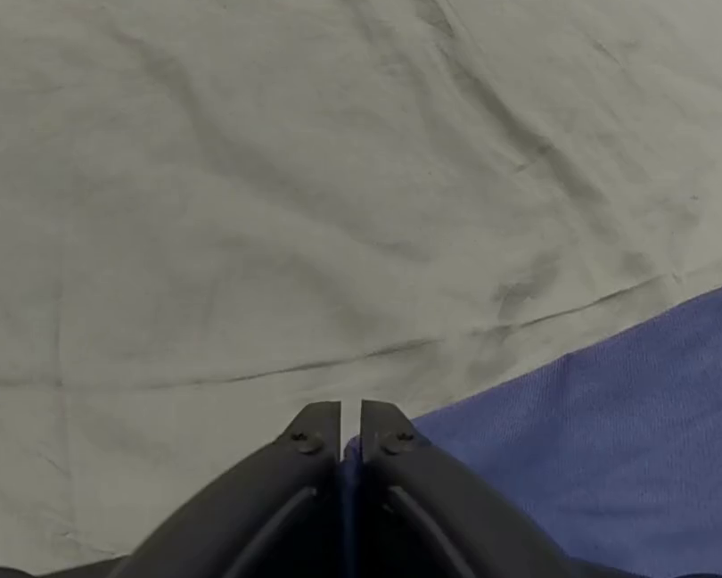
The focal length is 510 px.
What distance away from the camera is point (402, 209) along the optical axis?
0.197m

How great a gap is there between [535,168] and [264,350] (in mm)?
137

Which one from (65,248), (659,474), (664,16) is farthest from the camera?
(664,16)

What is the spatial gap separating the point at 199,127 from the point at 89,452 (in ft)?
0.472

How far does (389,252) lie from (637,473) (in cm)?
11.9

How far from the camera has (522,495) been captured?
14.7 centimetres

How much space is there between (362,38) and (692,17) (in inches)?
9.92

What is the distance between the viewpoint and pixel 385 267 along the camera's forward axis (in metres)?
0.186

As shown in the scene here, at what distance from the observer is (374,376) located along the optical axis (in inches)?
6.65

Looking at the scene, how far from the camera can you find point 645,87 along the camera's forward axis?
0.780ft

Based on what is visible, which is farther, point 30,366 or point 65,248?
point 65,248

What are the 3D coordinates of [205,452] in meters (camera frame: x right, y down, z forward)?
(-0.049, 0.054, 0.155)

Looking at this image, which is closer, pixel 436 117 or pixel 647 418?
pixel 647 418

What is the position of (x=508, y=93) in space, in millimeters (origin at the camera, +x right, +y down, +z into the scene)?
(74, -94, 228)

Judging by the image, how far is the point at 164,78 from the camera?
0.225 meters

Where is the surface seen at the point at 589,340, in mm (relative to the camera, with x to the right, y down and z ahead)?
(84, 21, 176)

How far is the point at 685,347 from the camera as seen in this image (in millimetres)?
165

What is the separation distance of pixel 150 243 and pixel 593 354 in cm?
16.9

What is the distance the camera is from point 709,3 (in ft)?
0.955

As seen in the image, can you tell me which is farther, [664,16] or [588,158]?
[664,16]

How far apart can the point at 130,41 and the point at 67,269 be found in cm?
14.3

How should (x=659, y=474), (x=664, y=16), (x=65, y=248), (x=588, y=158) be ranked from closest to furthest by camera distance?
(x=659, y=474) < (x=65, y=248) < (x=588, y=158) < (x=664, y=16)

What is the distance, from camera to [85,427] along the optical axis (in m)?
0.155
